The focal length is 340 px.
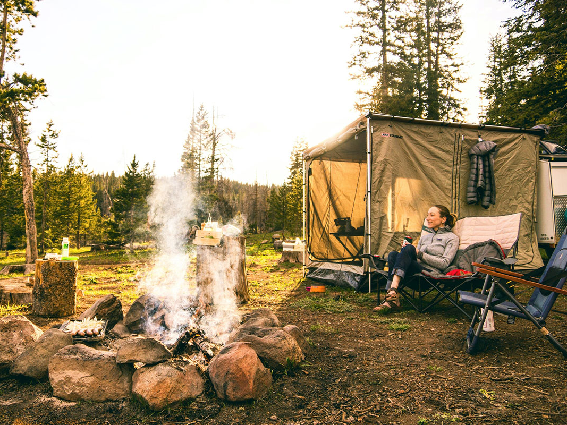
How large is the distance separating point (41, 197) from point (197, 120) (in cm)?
1023

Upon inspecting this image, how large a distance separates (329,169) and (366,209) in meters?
2.00

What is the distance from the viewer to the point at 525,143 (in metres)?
5.74

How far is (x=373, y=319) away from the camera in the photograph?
3693mm

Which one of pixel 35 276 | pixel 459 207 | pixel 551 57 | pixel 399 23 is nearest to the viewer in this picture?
pixel 35 276

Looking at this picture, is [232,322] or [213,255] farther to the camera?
[213,255]

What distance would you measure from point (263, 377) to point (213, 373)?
0.30 m

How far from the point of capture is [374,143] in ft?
16.4

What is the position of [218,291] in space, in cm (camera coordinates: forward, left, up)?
(417, 80, -98)

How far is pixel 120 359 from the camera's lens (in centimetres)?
206

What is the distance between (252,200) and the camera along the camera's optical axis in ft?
133

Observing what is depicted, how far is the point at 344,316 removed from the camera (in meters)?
3.86

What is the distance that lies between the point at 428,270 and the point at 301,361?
2153mm

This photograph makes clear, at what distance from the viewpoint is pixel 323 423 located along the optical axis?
68.6 inches

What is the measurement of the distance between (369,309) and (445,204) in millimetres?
2361

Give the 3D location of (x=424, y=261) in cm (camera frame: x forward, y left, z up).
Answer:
(410, -168, -59)

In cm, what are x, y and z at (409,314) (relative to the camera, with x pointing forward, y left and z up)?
(386, -141, -114)

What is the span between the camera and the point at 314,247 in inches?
261

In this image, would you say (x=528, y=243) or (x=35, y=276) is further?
(x=528, y=243)

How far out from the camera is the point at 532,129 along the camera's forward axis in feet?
18.8

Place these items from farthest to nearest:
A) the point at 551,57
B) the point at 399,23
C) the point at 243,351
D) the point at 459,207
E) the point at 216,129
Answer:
the point at 216,129 > the point at 399,23 > the point at 551,57 > the point at 459,207 > the point at 243,351

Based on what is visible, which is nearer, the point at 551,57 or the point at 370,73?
the point at 551,57

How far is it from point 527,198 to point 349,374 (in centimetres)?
511
